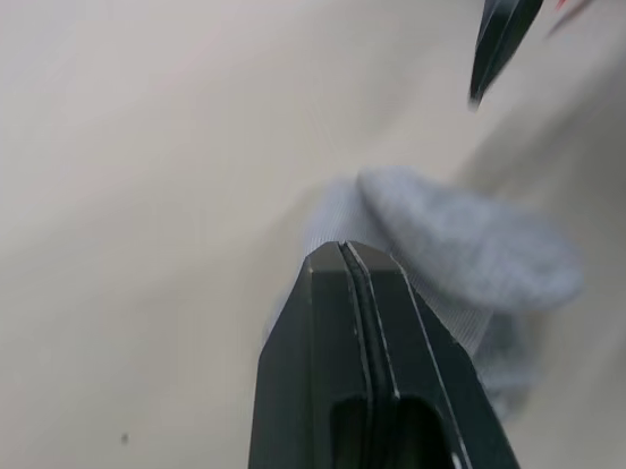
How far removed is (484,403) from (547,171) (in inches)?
6.91

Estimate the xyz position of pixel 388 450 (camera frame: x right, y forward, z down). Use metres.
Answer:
(0.010, 0.062, 0.029)

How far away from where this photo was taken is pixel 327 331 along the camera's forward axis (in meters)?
0.065

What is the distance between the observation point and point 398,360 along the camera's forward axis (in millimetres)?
62

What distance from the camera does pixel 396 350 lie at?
6.3 cm

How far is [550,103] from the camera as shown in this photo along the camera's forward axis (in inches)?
8.71

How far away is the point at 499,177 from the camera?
20.5 cm

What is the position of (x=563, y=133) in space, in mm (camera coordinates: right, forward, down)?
(119, 215, -48)

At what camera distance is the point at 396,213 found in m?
0.162

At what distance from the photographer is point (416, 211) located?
0.158 meters

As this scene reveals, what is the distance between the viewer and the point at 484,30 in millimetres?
155

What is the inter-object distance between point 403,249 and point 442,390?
0.332 feet

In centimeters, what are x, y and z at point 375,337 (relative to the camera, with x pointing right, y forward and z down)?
(0.9, 6.4, 1.4)

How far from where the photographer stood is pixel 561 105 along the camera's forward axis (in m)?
0.221
